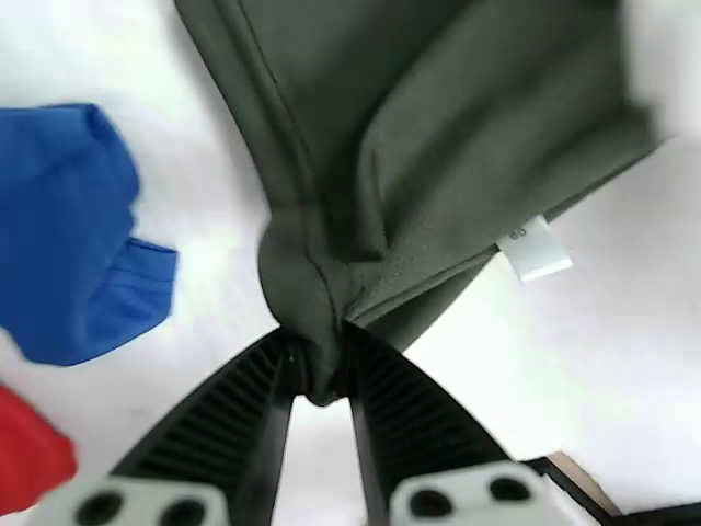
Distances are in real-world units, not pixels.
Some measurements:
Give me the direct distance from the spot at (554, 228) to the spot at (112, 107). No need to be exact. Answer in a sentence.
distance from the spot at (554, 228) to the spot at (112, 107) is roughly 161 mm
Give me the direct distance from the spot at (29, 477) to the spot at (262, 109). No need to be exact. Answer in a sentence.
distance from the spot at (29, 477) to the spot at (262, 109) is roughly 192 mm
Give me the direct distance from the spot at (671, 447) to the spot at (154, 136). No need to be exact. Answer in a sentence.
distance from the spot at (671, 447) to the spot at (154, 136) is roughly 260 mm
